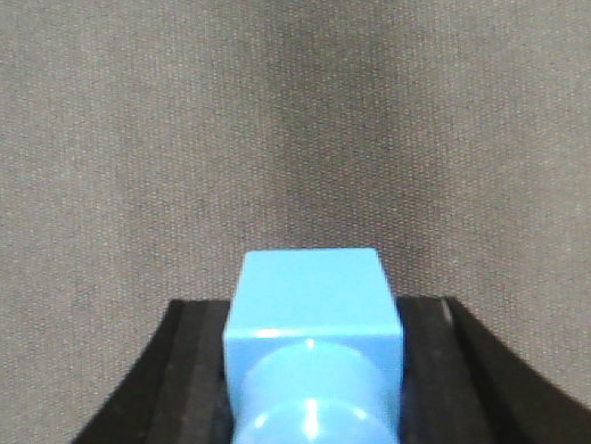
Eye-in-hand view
Comparing the surface at (237, 434) with the surface at (487, 71), the object at greater depth is the surface at (487, 71).
Seen from the camera, the surface at (501, 52) lies at a depth of 22.5 cm.
Of the surface at (161, 337) and the surface at (105, 187), the camera is farther from the surface at (105, 187).
The photo places the surface at (111, 107) at a depth of 24.1 cm.
Along the camera's viewing axis, the surface at (24, 134) is 24.3 cm out.
